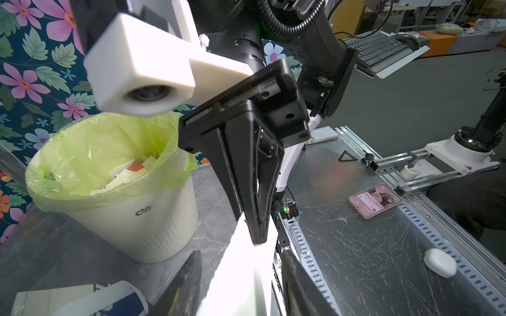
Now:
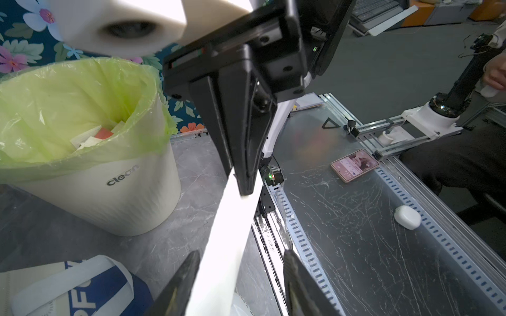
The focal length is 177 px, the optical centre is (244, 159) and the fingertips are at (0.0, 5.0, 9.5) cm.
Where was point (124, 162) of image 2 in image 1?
[151, 195]
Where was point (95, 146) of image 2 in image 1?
[130, 182]
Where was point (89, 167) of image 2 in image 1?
[123, 200]
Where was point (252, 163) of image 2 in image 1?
[264, 209]
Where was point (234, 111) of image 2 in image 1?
[241, 156]
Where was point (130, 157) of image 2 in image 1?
[157, 191]
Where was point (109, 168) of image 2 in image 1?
[139, 200]
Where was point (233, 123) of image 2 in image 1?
[240, 168]
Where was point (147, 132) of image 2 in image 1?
[172, 168]
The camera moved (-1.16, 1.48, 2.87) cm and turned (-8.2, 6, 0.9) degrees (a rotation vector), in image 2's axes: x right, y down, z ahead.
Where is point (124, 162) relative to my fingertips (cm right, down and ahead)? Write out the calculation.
In image 1: (151, 195)
Lens distortion: small, but non-square pixels can throw off triangulation
Estimated depth ≈ 27.5 cm
Right of the camera = (x - centre x) * depth / focal length = (124 - 244) * 27.5 / 177 = -18.6 cm
Down from the camera = (y - centre y) * depth / focal length = (162 - 159) * 27.5 / 177 = 0.5 cm
Offset = (right, down, depth) - fingertips = (-18.6, 0.5, 27.5) - (0.0, 5.0, 9.5) = (-18.6, -4.5, 18.0) cm
Would closing now pinch that exact spot? no
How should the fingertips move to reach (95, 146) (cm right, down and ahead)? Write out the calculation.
In image 1: (130, 182)
Lens distortion: small, but non-square pixels can throw off triangulation
Estimated depth ≈ 23.1 cm
Right of the camera = (x - centre x) * depth / focal length = (95 - 244) * 23.1 / 177 = -19.4 cm
Down from the camera = (y - centre y) * depth / focal length = (146 - 159) * 23.1 / 177 = -1.7 cm
Offset = (right, down, depth) - fingertips = (-19.4, -1.7, 23.1) - (0.0, 5.0, 9.5) = (-19.4, -6.7, 13.6) cm
Would closing now pinch that exact spot? no
